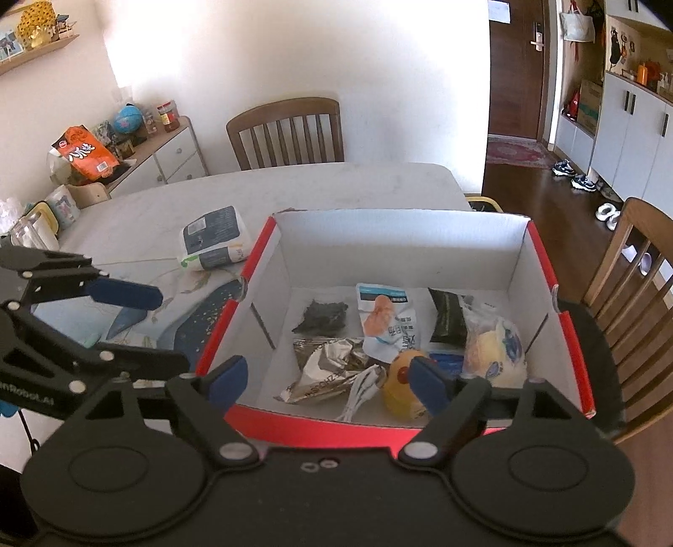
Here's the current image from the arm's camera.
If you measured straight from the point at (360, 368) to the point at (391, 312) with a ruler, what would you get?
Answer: Roughly 8.3cm.
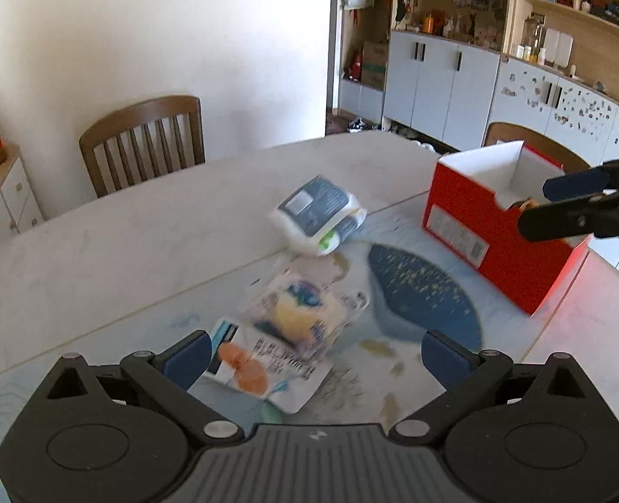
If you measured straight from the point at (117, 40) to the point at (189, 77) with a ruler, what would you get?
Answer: Roughly 32.0cm.
